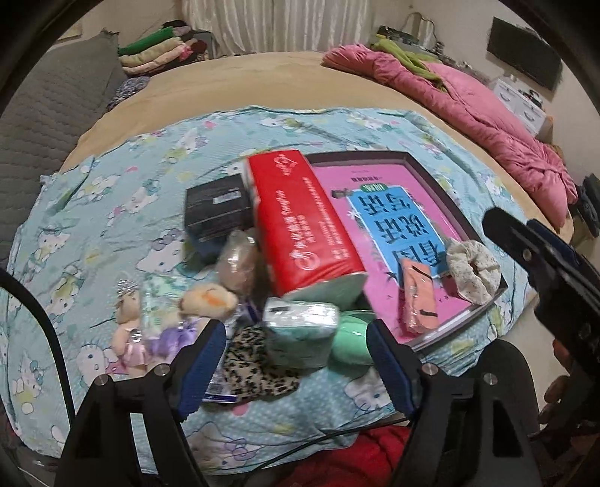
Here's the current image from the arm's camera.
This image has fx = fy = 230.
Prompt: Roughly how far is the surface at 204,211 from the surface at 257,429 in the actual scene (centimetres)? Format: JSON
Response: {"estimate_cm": 23.2}

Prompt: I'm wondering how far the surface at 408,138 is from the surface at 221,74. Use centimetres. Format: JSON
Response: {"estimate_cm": 87.6}

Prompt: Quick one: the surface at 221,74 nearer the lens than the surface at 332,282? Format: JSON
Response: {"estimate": false}

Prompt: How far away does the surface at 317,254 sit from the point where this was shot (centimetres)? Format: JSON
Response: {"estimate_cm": 17.8}

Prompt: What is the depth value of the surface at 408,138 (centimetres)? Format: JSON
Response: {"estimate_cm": 46.6}

